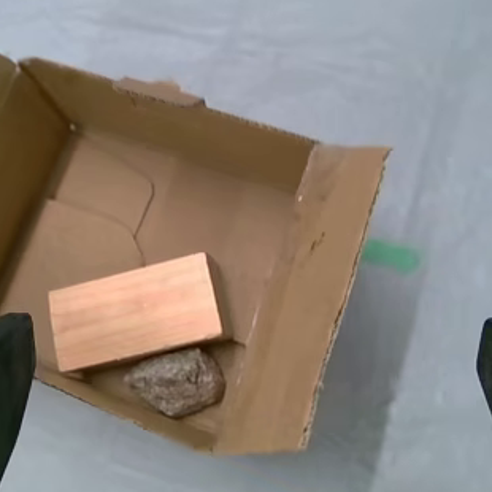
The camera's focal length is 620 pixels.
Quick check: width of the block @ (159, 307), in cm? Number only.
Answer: 6.1
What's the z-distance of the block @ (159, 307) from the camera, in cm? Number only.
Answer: 43.7
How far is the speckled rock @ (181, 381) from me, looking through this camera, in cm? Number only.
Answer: 43.0
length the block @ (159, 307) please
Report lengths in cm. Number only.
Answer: 12.1
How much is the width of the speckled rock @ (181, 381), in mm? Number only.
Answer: 60
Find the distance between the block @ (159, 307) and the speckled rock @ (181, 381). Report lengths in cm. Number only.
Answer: 5.4
